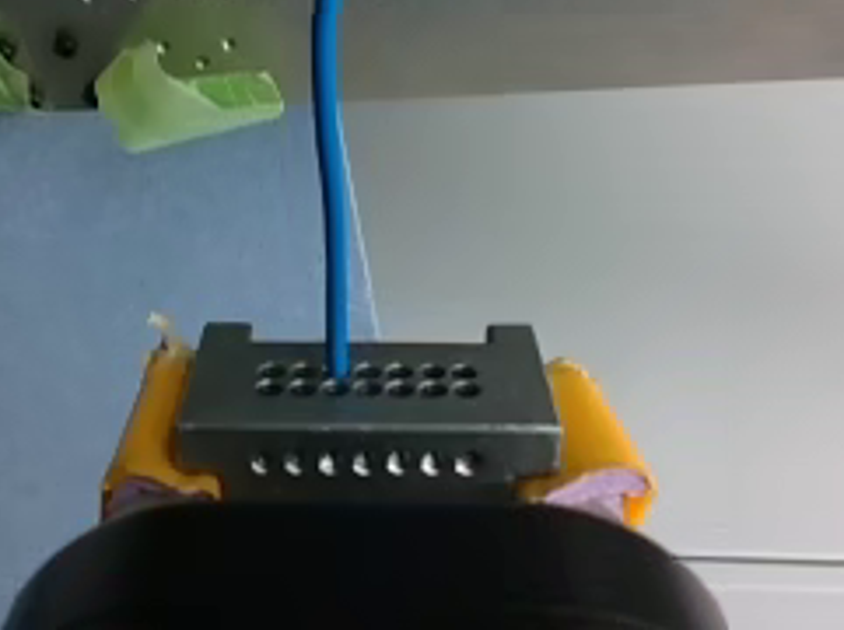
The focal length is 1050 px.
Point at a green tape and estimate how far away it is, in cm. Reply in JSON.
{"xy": [162, 110], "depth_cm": 45.5}
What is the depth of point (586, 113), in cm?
52.4
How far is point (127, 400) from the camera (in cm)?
67.6
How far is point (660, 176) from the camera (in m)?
0.554
